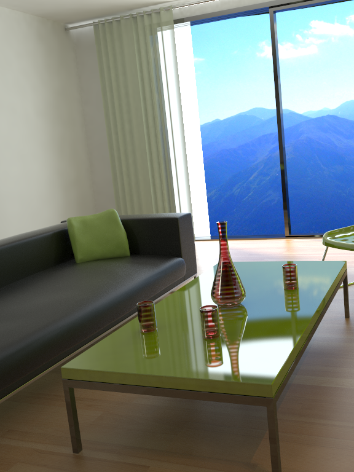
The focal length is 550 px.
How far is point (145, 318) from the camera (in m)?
2.296
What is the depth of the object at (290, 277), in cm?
277.1
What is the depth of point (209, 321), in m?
2.147
